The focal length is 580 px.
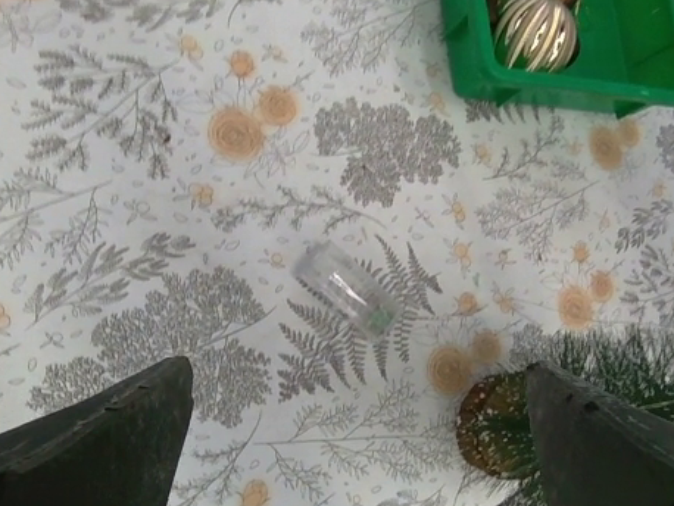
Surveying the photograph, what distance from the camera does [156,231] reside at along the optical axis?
0.384 meters

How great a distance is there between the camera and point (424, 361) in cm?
43.6

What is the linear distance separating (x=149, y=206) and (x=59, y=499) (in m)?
0.319

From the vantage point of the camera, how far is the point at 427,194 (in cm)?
47.0

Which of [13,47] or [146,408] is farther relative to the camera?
[13,47]

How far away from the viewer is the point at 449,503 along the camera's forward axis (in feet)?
1.368

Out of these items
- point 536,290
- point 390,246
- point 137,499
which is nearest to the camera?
point 137,499

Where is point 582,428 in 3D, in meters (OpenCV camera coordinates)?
(0.047, 0.034, 0.105)

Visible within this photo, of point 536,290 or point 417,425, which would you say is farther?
point 536,290

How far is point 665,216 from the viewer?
577 mm

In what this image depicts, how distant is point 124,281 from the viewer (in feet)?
1.209

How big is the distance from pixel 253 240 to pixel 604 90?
0.323 meters

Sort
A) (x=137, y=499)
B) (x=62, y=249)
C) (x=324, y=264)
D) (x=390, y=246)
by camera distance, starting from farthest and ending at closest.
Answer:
(x=390, y=246) > (x=324, y=264) > (x=62, y=249) > (x=137, y=499)

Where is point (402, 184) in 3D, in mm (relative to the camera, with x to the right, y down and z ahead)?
(53, -54, 464)

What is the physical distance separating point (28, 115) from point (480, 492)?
0.411 metres

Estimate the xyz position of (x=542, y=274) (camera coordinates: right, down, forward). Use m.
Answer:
(0.181, 0.019, 0.499)

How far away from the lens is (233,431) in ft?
1.219

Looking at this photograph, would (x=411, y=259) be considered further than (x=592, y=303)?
No

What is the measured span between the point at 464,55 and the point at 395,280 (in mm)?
198

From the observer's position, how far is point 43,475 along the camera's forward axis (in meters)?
0.080

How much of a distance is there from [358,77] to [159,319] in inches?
9.69

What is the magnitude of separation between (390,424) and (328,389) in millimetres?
55

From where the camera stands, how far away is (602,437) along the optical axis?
9.6cm
